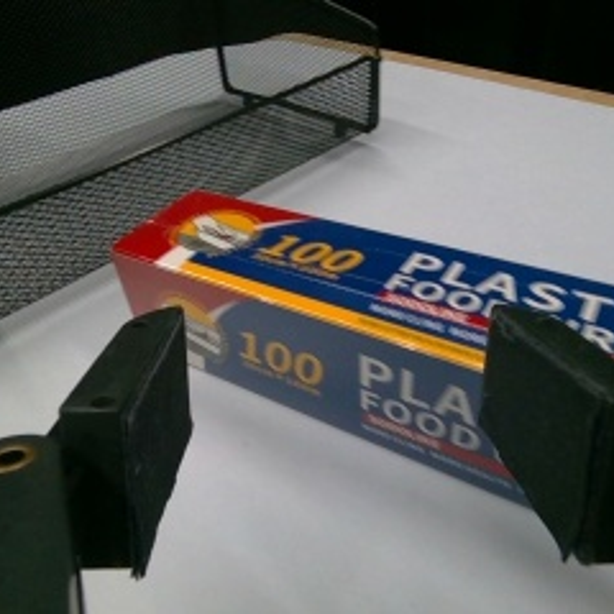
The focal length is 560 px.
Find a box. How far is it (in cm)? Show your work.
Position in the image: (336, 310)
Edge pixels: (446, 471), (495, 259)
Span in pixels = sqrt((495 - 446)**2 + (471 - 259)**2) = 218 px
Real span ~ 7.3 cm
Distance = focal length * real span / span in pixels = 560 * 7.3 / 218 = 18.8 cm
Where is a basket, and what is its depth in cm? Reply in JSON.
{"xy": [113, 106], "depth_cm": 51.1}
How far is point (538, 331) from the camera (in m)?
0.089
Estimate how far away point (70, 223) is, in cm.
26.0
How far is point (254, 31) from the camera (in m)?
0.423
